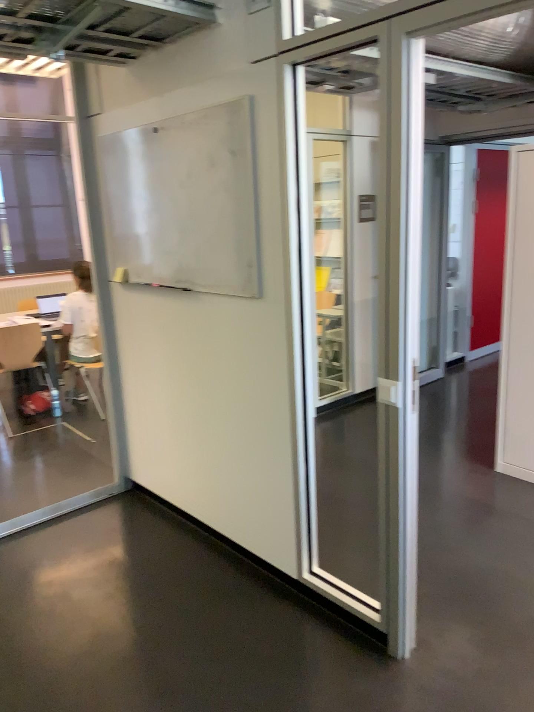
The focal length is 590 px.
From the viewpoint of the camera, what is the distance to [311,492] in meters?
2.49

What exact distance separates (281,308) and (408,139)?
0.79 metres

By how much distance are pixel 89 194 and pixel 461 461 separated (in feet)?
8.99

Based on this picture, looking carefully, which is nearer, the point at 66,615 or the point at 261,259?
the point at 261,259

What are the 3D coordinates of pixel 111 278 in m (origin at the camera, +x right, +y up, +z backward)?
(-0.86, 0.39, -3.27)

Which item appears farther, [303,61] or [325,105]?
[325,105]

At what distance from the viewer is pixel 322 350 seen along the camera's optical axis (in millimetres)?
4820

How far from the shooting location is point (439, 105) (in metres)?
4.29

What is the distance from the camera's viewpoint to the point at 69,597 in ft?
8.50

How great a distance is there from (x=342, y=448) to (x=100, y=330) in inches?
68.8

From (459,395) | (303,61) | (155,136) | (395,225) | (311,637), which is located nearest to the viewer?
(395,225)

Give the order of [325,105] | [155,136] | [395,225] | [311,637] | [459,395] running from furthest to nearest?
[459,395] → [325,105] → [155,136] → [311,637] → [395,225]

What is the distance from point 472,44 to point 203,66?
2.12 metres

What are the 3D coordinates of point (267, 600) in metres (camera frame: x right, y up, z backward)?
(0.00, -1.08, -2.53)

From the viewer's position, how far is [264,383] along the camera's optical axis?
2443mm

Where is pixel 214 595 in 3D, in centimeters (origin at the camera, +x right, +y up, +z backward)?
(-23, -108, -258)

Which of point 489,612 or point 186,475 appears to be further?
point 186,475

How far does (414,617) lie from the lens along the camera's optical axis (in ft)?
7.60

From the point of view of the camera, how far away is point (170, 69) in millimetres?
2564

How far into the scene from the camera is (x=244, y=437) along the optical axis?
8.55 ft

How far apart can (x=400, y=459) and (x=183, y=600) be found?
1204 mm

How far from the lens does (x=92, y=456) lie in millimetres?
4055

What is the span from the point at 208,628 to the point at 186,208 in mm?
1758
